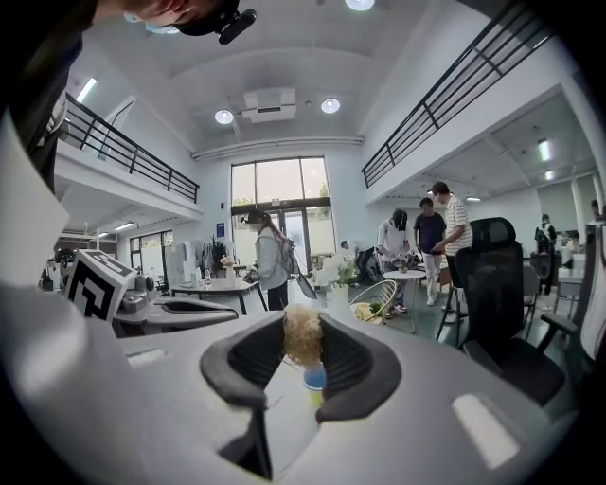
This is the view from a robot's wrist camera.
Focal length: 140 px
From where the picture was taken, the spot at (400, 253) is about 72.6 inches away.
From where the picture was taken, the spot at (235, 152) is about 168.3 inches away.
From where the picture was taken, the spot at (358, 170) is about 188.6 inches away.
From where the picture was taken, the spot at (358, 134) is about 171.6 inches away.
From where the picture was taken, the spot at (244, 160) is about 183.9 inches away.
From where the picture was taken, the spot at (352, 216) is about 184.7 inches away.
